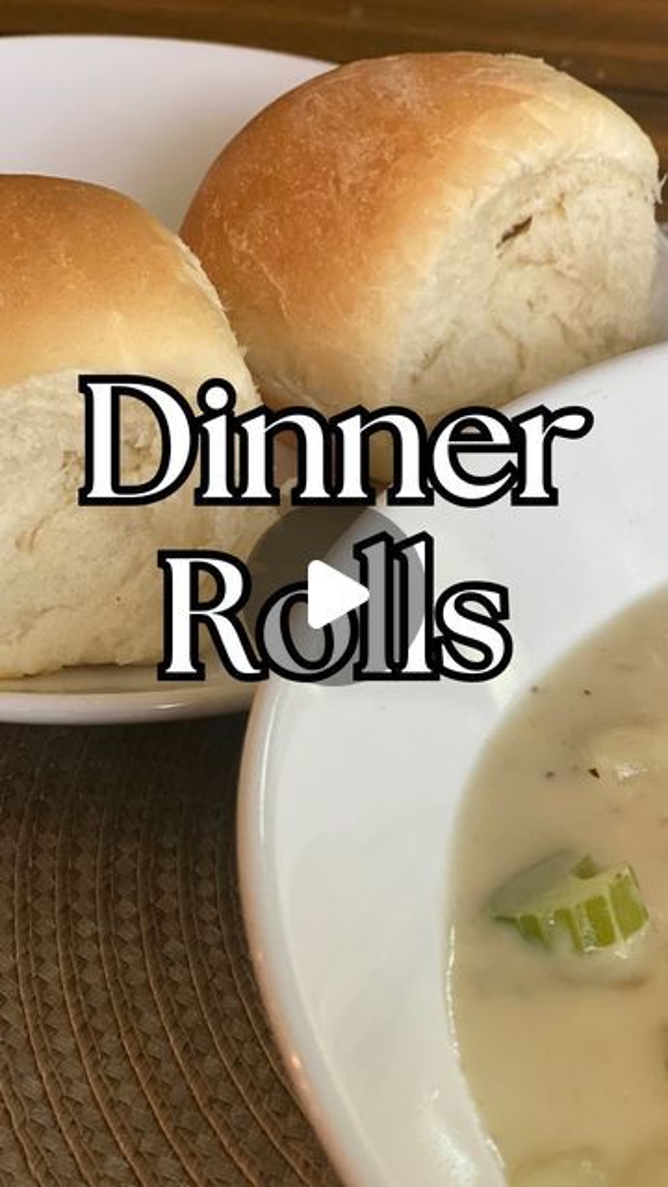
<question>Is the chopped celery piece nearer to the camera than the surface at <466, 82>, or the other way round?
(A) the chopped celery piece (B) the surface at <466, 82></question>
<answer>A</answer>
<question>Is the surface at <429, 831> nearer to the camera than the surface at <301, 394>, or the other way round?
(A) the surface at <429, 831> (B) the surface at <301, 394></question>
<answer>A</answer>
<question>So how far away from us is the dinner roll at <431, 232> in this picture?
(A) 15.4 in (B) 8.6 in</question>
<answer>A</answer>
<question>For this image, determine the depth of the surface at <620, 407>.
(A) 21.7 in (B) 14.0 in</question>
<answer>B</answer>
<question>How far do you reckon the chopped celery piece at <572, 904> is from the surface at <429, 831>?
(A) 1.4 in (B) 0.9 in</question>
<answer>B</answer>
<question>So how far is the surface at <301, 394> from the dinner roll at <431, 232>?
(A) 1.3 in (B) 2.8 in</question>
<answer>A</answer>
